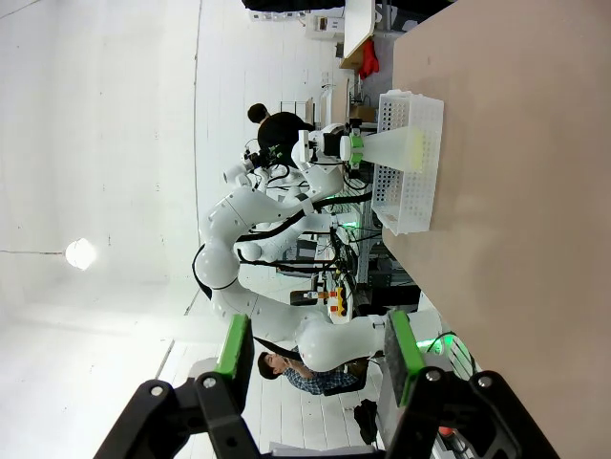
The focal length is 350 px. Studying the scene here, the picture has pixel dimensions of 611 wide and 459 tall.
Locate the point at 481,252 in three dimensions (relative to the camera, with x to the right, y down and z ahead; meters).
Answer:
(0.271, 0.027, 0.490)

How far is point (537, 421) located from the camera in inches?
12.41

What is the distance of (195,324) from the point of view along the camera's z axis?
4.052 m

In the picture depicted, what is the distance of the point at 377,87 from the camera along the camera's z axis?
11.542 feet

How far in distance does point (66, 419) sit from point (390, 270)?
3.217m

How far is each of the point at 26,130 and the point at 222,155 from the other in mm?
2870

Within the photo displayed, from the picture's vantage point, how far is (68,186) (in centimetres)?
385.2

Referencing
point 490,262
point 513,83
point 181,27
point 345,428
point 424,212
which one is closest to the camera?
point 513,83

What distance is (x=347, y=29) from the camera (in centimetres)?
141.9

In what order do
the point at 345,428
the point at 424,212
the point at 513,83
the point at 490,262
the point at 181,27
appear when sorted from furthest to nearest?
the point at 181,27 → the point at 345,428 → the point at 424,212 → the point at 490,262 → the point at 513,83

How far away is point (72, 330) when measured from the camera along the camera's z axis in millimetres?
3578

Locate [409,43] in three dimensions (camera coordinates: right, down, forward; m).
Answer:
(0.252, -0.470, 0.736)

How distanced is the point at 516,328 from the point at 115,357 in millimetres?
4013

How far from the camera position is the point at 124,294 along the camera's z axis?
4466 millimetres

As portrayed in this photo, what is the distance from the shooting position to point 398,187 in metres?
0.837

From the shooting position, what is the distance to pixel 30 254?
12.770ft

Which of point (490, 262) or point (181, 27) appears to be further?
point (181, 27)

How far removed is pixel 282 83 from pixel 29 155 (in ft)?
11.789

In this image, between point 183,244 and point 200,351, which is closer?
point 200,351

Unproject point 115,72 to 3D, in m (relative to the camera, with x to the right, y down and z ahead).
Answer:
(-2.425, -2.061, 3.576)

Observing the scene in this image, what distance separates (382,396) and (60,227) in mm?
4673

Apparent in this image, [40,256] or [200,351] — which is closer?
[200,351]

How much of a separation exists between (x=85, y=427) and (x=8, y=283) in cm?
302.7
